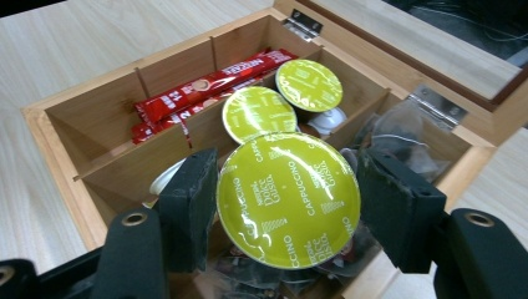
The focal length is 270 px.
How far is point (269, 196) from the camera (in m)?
0.083
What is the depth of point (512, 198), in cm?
24.2
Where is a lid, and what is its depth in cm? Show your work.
Position in the image: (288, 191)
Edges: (218, 201), (359, 201)
Apparent span = 359 − 218 = 141 px
Real span ≈ 4.4 cm
Depth = focal length × real span / apparent span = 270 × 4.4 / 141 = 8.4 cm
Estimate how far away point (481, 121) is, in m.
0.184
